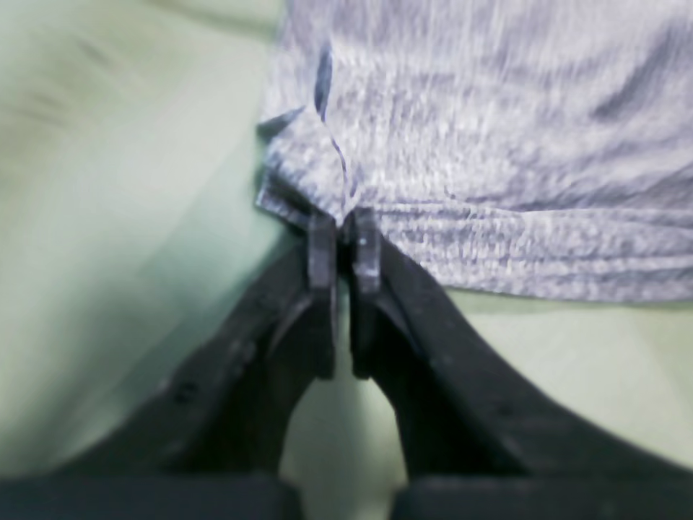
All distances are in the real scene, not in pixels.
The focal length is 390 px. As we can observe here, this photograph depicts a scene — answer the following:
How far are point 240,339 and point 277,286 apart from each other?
1.8 centimetres

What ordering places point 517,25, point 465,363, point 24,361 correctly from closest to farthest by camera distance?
1. point 465,363
2. point 24,361
3. point 517,25

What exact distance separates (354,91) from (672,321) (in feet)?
0.55

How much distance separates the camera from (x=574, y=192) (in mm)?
159

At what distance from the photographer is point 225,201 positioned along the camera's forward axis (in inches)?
5.21

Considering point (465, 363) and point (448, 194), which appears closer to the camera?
point (465, 363)

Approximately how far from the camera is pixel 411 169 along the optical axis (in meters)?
0.14

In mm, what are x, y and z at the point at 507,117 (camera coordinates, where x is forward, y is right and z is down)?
(160, 66, -58)

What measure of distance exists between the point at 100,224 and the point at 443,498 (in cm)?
12.4

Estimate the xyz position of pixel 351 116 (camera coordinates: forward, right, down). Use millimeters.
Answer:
(140, 2, -51)

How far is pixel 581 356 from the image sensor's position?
0.512 ft

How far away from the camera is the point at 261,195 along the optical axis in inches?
5.16

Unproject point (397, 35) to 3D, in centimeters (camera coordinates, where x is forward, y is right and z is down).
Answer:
(15.5, 2.0, -8.9)

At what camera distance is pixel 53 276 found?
11.6cm

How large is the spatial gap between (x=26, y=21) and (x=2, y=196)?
61 millimetres

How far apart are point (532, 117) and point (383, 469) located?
14.8cm

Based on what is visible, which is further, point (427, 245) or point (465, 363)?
point (427, 245)

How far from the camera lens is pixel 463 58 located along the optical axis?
161 millimetres

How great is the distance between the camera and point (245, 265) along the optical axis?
13.0 centimetres

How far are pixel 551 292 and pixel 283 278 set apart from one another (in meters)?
0.11

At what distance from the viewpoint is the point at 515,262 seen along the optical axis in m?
0.15

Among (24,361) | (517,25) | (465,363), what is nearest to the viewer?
(465,363)
